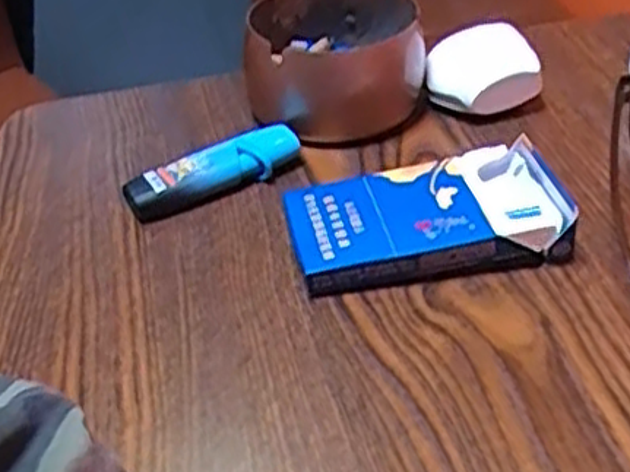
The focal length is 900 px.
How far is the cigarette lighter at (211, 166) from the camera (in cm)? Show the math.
Endpoints: (127, 204), (300, 140)
Actual size ~ 8.4 cm
Apparent size = sqrt((300 - 127)**2 + (204 - 140)**2) = 184 px
Distance = focal length * actual size / apparent size = 900 * 8.4 / 184 = 41.1 cm
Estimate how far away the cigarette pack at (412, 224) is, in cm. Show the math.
Endpoints: (295, 256), (567, 192)
Actual size ~ 11.4 cm
Apparent size = sqrt((567 - 295)**2 + (256 - 192)**2) = 279 px
Distance = focal length * actual size / apparent size = 900 * 11.4 / 279 = 36.8 cm
